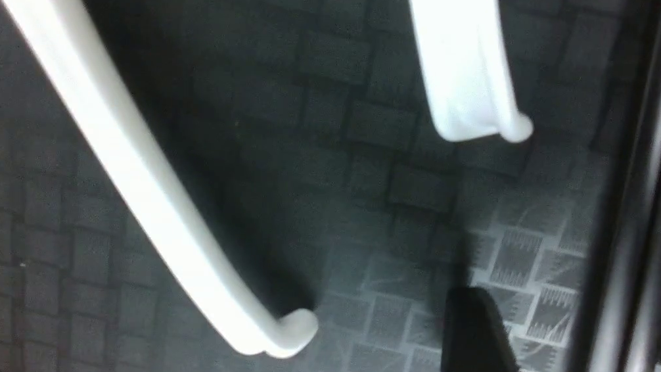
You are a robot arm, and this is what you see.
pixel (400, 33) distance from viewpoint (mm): 105
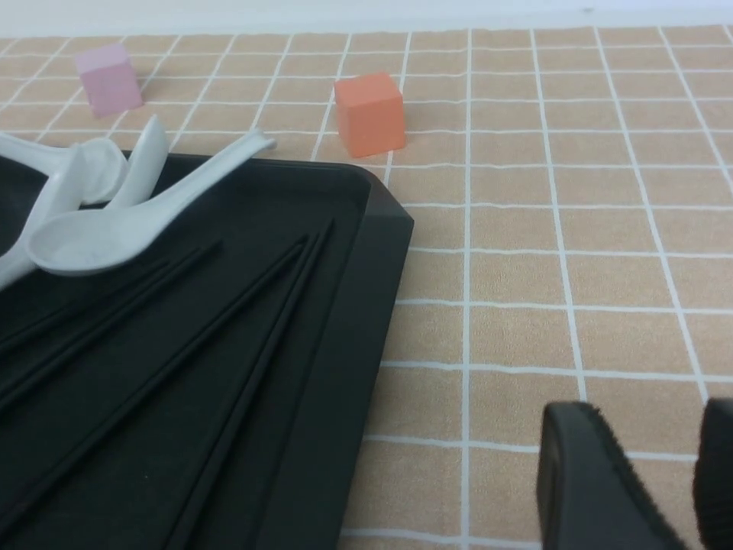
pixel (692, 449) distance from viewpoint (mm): 263
